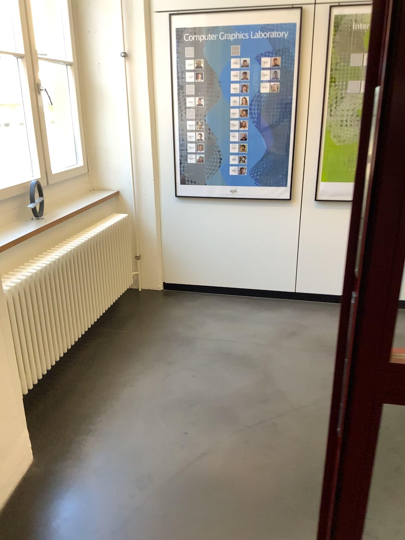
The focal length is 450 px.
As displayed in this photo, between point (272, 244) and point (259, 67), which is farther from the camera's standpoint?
point (272, 244)

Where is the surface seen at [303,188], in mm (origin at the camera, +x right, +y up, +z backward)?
(773, 578, -3395)

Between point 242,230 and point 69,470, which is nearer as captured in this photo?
point 69,470

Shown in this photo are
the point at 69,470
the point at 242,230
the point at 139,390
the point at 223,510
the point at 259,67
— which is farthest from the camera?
the point at 242,230

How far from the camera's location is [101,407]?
2.42 metres

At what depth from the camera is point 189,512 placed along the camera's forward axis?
70.8 inches

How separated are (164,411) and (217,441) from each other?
36 centimetres

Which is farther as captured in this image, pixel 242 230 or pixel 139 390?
pixel 242 230

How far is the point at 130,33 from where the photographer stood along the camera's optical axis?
3236mm

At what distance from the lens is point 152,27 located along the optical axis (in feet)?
10.6

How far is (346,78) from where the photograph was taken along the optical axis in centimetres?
306

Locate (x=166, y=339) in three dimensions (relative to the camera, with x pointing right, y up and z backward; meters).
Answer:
(-0.24, -0.53, -3.12)

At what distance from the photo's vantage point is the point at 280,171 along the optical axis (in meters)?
3.38

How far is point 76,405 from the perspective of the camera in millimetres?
2439

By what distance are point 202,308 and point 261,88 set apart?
1.71m

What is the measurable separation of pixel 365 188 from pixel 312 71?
2693mm

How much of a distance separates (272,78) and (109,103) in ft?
4.10

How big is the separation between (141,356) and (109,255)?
0.83 metres

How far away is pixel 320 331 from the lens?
128 inches

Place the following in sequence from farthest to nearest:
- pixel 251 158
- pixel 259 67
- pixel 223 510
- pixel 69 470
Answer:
pixel 251 158 → pixel 259 67 → pixel 69 470 → pixel 223 510

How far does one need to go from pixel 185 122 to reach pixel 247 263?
122cm

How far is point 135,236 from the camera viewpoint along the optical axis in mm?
3795

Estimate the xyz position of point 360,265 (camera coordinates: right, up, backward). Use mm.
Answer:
(284, -3, -802)
